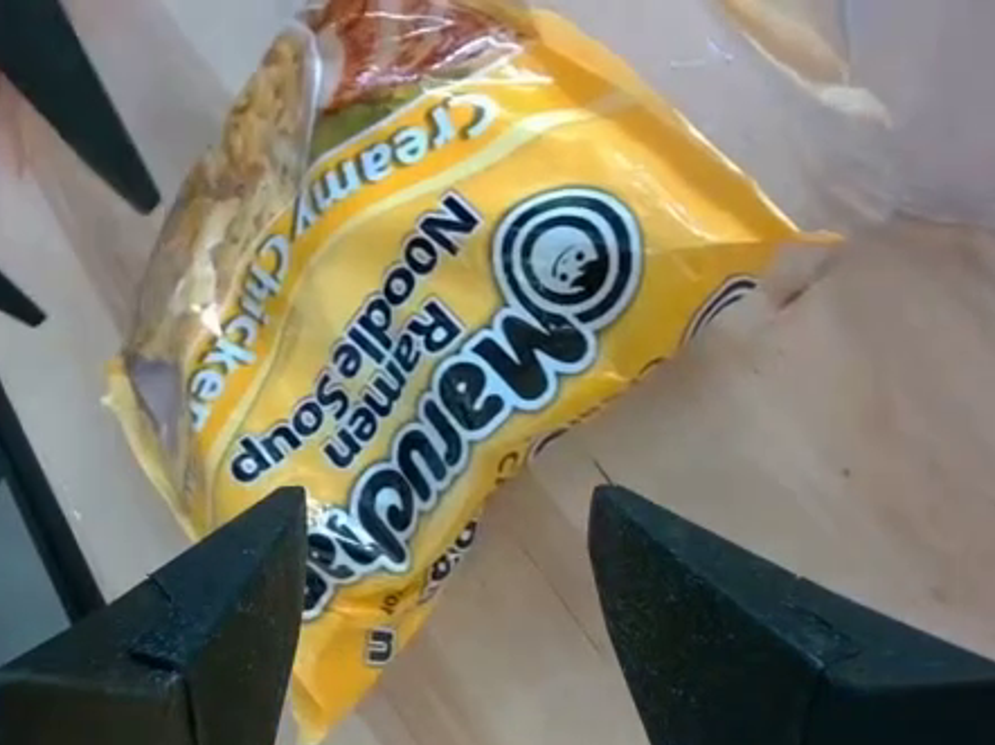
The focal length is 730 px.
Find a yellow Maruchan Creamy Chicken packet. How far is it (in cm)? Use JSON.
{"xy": [462, 232], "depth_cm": 12.0}
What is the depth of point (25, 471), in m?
0.259
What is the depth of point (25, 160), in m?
0.258
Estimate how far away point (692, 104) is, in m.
0.136
